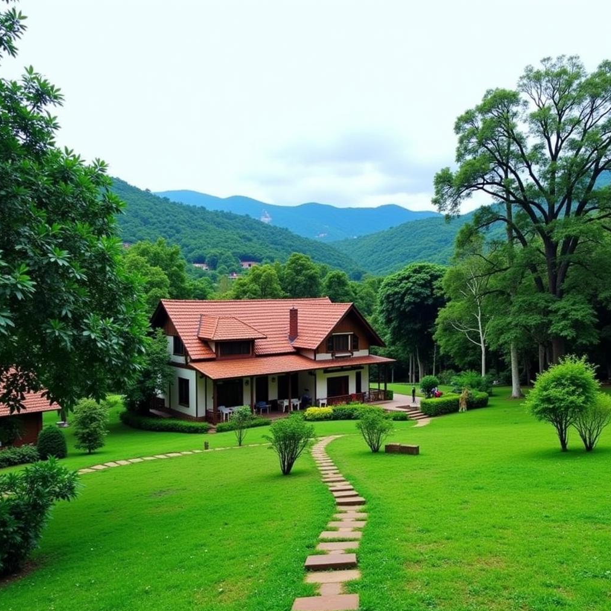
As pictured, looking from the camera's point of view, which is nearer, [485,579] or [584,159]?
[485,579]

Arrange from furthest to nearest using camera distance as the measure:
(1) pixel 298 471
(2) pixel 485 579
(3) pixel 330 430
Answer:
(3) pixel 330 430 → (1) pixel 298 471 → (2) pixel 485 579

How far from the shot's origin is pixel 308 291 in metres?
58.9

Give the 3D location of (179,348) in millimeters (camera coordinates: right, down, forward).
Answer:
(-7040, 2418, 28584)

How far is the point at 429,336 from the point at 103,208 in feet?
131

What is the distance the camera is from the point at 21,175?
8209 millimetres

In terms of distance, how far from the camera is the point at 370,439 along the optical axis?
15059mm

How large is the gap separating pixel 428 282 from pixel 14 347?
126ft

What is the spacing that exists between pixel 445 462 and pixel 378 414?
266cm

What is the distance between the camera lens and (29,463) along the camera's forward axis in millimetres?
19006

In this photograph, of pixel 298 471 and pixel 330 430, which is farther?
pixel 330 430

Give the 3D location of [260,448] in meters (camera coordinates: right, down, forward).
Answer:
(-1.61, 5.10, 18.23)

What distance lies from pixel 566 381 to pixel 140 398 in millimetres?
21211

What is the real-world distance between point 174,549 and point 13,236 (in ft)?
17.4

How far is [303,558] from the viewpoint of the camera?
6.58 m

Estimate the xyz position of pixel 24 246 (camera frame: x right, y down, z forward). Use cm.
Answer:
(-407, -85, 741)

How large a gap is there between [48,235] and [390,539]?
6793mm

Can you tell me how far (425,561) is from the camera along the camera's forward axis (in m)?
6.24

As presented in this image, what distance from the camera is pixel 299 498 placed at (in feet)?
32.7

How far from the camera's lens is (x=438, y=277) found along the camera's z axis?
44.1m

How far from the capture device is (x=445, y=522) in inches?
304

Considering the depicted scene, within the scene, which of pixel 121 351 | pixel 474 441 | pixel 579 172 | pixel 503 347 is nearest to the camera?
pixel 121 351

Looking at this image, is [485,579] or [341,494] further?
[341,494]
